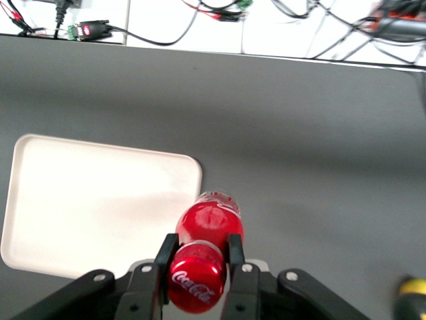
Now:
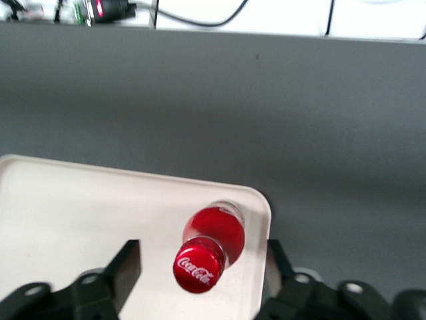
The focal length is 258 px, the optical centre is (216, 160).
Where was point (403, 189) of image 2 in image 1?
[285, 156]
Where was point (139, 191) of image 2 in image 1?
[117, 158]
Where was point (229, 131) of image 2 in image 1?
[176, 118]
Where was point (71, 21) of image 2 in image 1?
[66, 38]
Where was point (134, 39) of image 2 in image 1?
[111, 53]
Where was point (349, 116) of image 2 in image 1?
[254, 109]
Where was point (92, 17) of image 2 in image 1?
[81, 36]
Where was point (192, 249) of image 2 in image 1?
moved
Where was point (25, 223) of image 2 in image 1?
[42, 179]
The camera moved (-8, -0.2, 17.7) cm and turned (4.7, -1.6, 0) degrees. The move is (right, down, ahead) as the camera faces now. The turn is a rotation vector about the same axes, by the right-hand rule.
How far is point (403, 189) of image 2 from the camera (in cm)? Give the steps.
Match in image 1: (285, 156)
Lens distortion: small
Corrected for the turn = (285, 156) rotated by (-4.7, 1.6, 0) degrees = (293, 177)
Parallax in x = 293 - 403 = -110 px
Pixels from centre = 293 - 216 = 77 px
Depth = (focal length * move right - pixels from centre * move ahead) / parallax = (258 * (-8) - 77 * 17.7) / (-110) = (-2064 - 1362.9) / (-110) = -3426.9 / (-110) = 31.2 cm
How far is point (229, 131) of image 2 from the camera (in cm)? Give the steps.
Match in image 1: (176, 118)
Lens distortion: small
Corrected for the turn = (176, 118) rotated by (-4.7, 1.6, 0) degrees = (184, 140)
Parallax in x = 184 - 229 = -45 px
Pixels from centre = 184 - 216 = -32 px
Depth = (focal length * move right - pixels from centre * move ahead) / parallax = (258 * (-8) - (-32) * 17.7) / (-45) = (-2064 - (-566.4)) / (-45) = -1497.6 / (-45) = 33.3 cm
